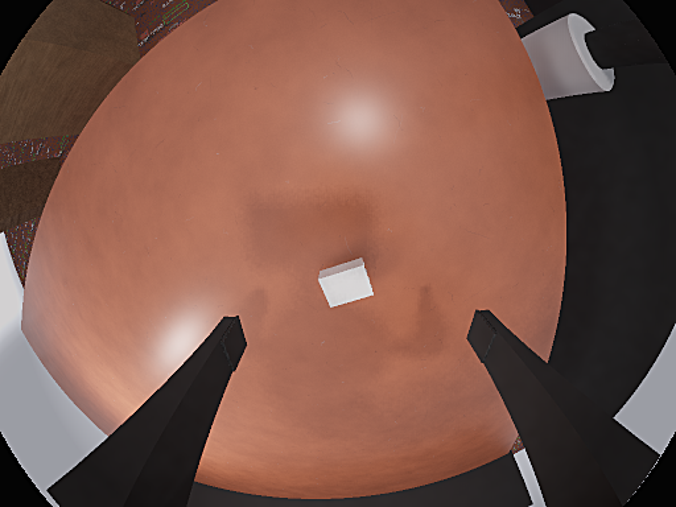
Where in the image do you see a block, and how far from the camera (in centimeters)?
[345, 283], 16.0 centimeters

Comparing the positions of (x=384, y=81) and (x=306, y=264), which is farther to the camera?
(x=306, y=264)

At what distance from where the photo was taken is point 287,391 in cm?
22.5

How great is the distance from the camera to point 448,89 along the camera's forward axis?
123mm

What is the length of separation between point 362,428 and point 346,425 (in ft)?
0.08

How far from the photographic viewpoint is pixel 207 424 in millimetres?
60

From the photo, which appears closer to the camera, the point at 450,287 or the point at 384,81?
the point at 384,81

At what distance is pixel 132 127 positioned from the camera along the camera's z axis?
0.13 metres

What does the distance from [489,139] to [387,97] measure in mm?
80

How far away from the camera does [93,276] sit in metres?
0.18

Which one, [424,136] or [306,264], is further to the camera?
[306,264]

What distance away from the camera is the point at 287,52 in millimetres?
116

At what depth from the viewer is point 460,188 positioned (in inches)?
5.84

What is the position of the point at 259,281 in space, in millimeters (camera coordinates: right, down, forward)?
(-61, 22, 176)

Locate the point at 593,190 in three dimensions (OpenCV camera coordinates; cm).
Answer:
(51.7, -12.7, 26.6)

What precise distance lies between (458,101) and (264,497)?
1.10m

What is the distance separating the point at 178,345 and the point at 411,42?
34.7 centimetres

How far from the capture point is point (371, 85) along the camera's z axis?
12.5cm
